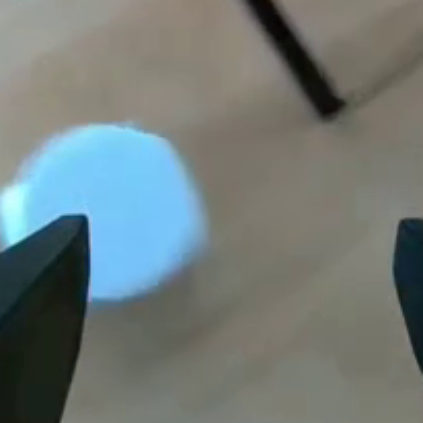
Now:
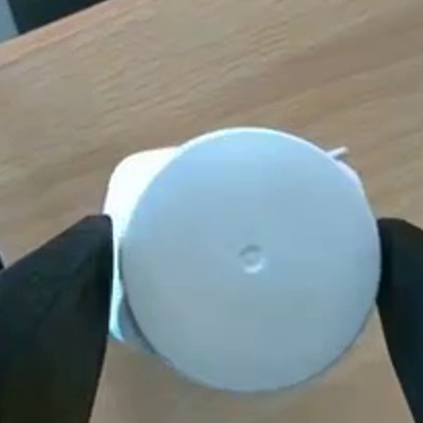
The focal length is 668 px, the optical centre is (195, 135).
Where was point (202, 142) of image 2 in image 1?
moved
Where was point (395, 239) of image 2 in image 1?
on the gripper
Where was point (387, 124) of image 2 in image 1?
out of view
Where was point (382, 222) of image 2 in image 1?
on the gripper
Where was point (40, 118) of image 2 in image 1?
out of view
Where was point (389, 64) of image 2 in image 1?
out of view
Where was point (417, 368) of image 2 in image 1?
on the gripper
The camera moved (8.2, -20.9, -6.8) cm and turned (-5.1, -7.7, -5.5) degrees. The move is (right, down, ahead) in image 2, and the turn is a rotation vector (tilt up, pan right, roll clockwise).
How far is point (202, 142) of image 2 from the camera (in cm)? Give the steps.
Match in image 1: it moved, so can't triangulate
Depth: about 9.7 cm
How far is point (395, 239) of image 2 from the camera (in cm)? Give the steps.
Match in image 1: it moves with the camera, so can't triangulate
Depth: about 9.8 cm
